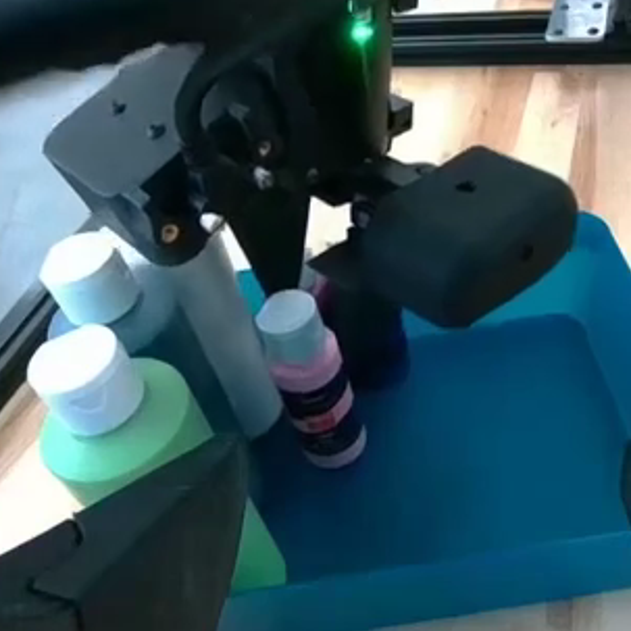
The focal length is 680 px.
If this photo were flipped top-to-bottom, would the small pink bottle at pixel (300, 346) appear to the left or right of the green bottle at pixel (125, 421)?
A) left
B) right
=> B
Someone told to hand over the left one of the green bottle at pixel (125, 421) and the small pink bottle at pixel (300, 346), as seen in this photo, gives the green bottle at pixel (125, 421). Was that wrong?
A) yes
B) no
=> B
